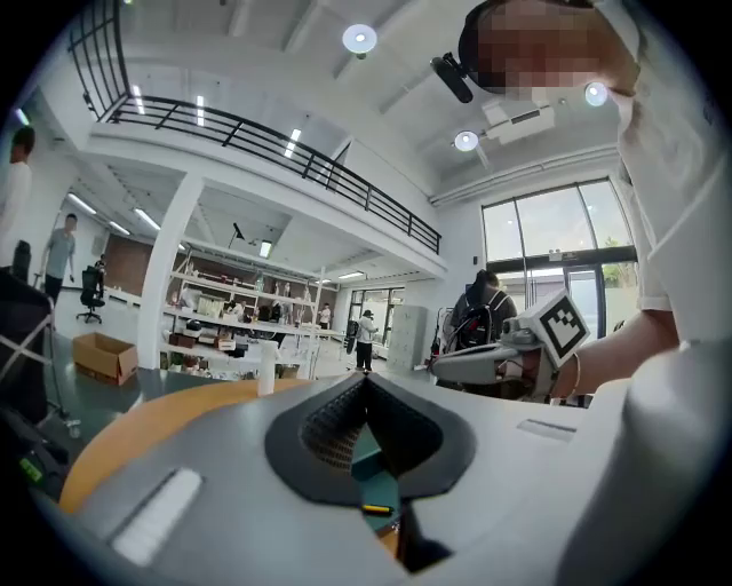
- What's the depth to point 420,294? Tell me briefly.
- The distance from the camera to point 420,294 is 4.84 m.
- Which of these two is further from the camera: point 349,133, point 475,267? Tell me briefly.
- Measured from the camera, the farther of point 349,133 and point 475,267 is point 475,267.
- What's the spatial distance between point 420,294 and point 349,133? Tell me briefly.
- A straight line from point 420,294 to point 349,133 would be 4.40 m long.
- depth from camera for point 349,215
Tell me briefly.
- The range from the camera to point 349,215 is 2.61 m.
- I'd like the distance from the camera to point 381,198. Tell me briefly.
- The camera sees point 381,198 at a depth of 3.45 m.
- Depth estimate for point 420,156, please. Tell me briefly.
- From where the picture was taken, point 420,156 is about 4.01 m away.
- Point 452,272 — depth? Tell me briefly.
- Point 452,272 sits 4.19 m from the camera.
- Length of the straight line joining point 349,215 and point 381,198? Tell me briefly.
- The vector from point 349,215 to point 381,198 has a length of 1.30 m.
